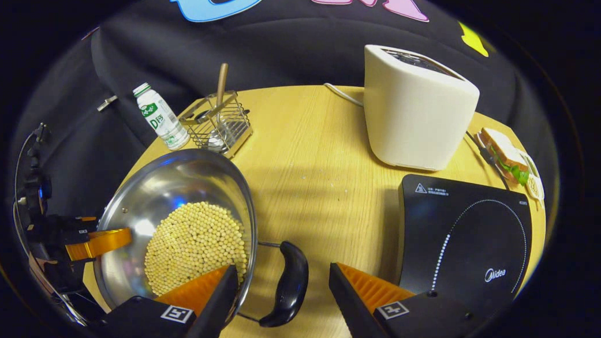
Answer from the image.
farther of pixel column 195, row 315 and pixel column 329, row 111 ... pixel column 329, row 111
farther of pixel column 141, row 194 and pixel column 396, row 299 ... pixel column 141, row 194
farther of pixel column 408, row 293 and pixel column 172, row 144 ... pixel column 172, row 144
